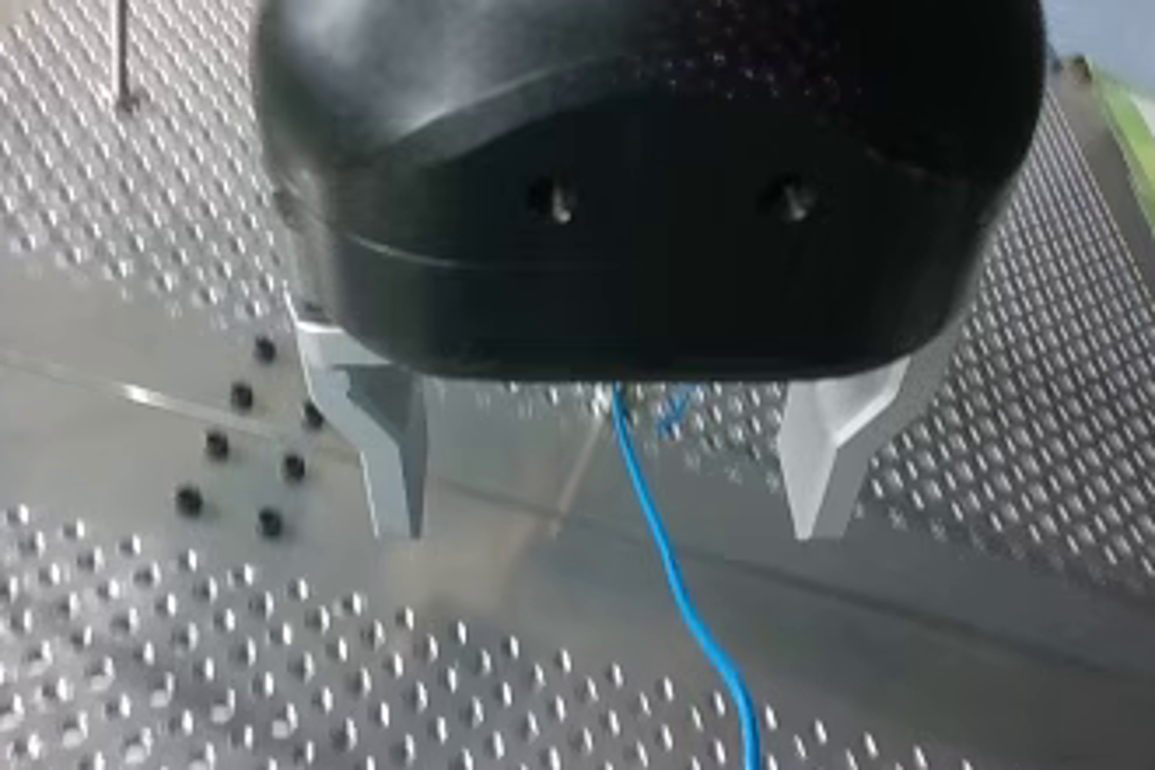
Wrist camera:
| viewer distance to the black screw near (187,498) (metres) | 0.397 |
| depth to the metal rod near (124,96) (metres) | 0.559 |
